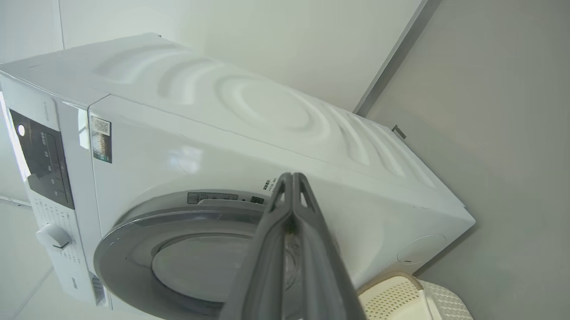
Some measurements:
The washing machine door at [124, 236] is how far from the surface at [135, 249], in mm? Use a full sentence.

Taking depth into account, the surface at [135, 249] and the washing machine door at [124, 236] are 59 mm apart.

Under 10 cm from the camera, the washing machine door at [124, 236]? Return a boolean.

False

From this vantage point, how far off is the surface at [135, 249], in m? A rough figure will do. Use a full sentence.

The surface at [135, 249] has a depth from the camera of 0.34 m.

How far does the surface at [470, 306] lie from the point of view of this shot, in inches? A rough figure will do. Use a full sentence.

The distance from the camera to the surface at [470, 306] is 16 in.

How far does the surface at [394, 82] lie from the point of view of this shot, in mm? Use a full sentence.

Seen from the camera, the surface at [394, 82] lies at a depth of 819 mm.

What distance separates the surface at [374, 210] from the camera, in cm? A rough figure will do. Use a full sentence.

Along the camera's viewing axis, the surface at [374, 210] is 35 cm out.

